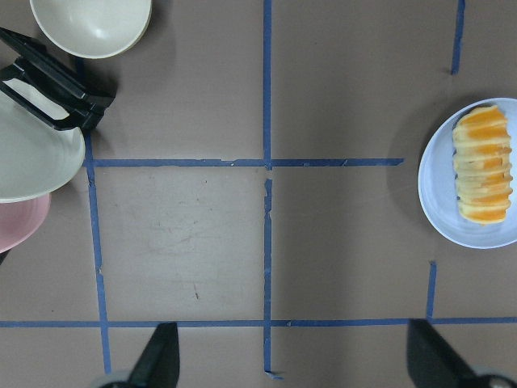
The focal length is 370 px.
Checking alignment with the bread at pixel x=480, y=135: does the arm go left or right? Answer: right
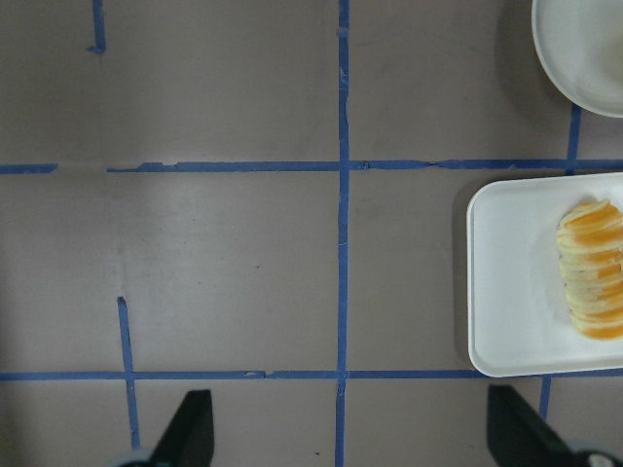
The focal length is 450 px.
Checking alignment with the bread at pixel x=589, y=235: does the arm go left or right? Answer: right
